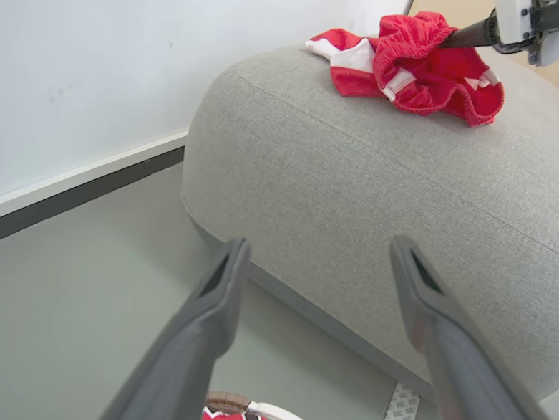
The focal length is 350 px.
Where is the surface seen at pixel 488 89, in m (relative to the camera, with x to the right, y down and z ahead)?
(0.240, -0.140, 0.378)

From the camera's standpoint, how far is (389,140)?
0.37 m

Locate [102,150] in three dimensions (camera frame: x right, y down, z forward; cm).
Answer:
(-30.8, -10.4, 63.4)

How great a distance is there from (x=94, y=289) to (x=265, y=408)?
351mm

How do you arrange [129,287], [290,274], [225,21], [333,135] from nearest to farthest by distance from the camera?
[333,135] < [290,274] < [129,287] < [225,21]

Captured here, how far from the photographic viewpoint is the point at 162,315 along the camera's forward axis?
521mm

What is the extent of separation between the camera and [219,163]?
0.45 meters

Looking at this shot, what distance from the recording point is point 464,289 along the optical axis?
1.105 feet

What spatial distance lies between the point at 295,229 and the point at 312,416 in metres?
0.26

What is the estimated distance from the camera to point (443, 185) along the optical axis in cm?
34.4

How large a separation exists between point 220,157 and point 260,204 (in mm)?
78

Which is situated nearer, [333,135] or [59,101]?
[333,135]

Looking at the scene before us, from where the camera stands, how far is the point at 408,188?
351 millimetres

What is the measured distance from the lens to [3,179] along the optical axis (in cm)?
51.6

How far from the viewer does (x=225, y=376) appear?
47.3cm

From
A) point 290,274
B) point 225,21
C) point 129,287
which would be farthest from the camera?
point 225,21

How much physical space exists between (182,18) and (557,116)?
652 mm

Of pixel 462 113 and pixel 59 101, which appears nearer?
pixel 462 113

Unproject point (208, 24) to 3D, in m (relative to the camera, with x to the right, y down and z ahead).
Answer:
(-0.132, -0.349, 0.668)

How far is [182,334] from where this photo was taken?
0.08 m

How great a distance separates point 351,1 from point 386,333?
1.02 metres

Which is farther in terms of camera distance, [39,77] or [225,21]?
[225,21]

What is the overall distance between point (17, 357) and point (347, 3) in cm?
112.8
